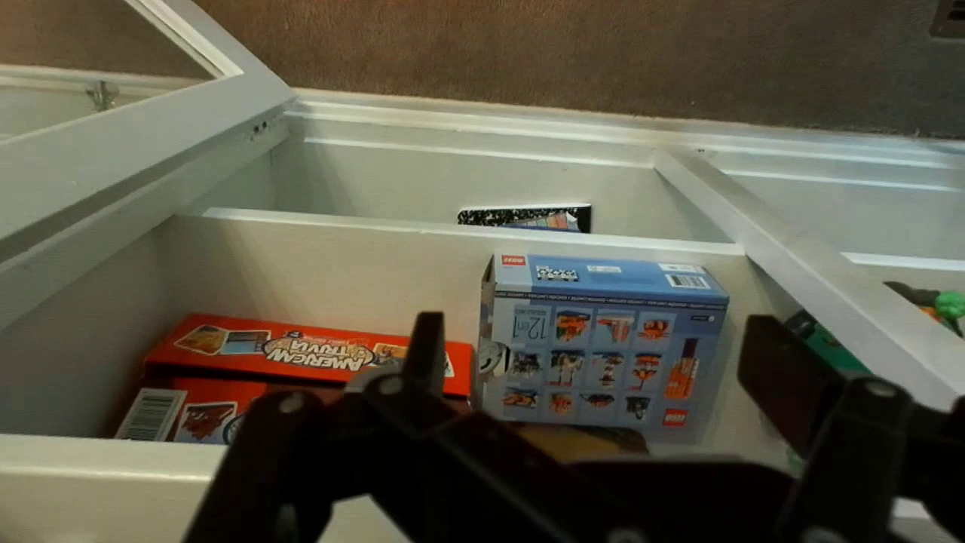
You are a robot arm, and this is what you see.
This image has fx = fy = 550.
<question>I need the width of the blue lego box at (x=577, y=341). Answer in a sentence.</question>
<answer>My estimate is 19.4cm.</answer>
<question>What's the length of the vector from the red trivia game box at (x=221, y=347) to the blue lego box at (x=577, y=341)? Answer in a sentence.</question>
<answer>That's roughly 29.9cm.</answer>
